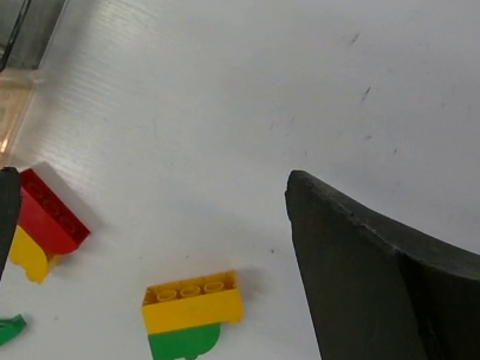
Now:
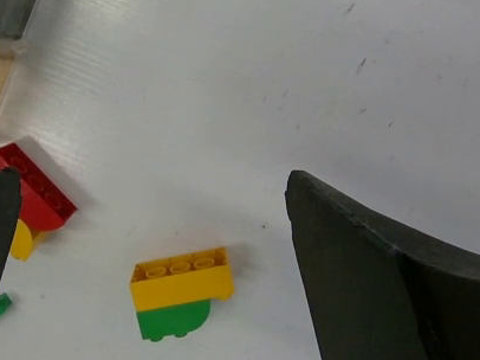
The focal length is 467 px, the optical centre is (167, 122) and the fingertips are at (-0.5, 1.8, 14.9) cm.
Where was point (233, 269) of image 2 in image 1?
[243, 292]
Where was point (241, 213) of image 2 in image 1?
[250, 237]
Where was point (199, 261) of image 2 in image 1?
[209, 284]
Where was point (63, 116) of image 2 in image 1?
[77, 143]
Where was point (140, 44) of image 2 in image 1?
[151, 73]
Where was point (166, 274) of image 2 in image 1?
[176, 297]
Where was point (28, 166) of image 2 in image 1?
[44, 191]
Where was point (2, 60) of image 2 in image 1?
[20, 90]
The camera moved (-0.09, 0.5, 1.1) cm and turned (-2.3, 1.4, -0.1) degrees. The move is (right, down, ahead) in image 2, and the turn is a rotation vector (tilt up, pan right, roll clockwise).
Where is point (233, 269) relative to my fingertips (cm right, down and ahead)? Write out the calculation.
Same point in image 1: (243, 292)
Lens distortion: small
Without the rotation = (243, 292) rotated by (2.3, -1.4, 0.1) degrees = (230, 271)
Parallax in x = 230 − 233 = -3 px, too small to triangulate
Depth ≈ 31.7 cm
Right of the camera = (x − centre x) × depth / focal length = (233 − 167) × 31.7 / 467 = 4.5 cm
Down from the camera = (y − centre y) × depth / focal length = (269 − 122) × 31.7 / 467 = 10.0 cm
From the fingertips = (right, down, depth) − fingertips = (4.5, 10.0, 31.7) − (-0.5, 1.8, 14.9) = (5.0, 8.2, 16.8) cm
Between the fingers? no
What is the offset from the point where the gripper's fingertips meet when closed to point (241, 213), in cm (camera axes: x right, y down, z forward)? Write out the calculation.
Same point in image 1: (250, 237)
Lens distortion: small
Without the rotation = (250, 237) rotated by (2.3, -1.4, 0.1) degrees = (237, 217)
Parallax in x = 237 − 241 = -4 px, too small to triangulate
Depth ≈ 31.3 cm
Right of the camera = (x − centre x) × depth / focal length = (241 − 167) × 31.3 / 467 = 5.0 cm
Down from the camera = (y − centre y) × depth / focal length = (213 − 122) × 31.3 / 467 = 6.1 cm
From the fingertips = (right, down, depth) − fingertips = (5.0, 6.1, 31.3) − (-0.5, 1.8, 14.9) = (5.5, 4.3, 16.4) cm
Between the fingers? no
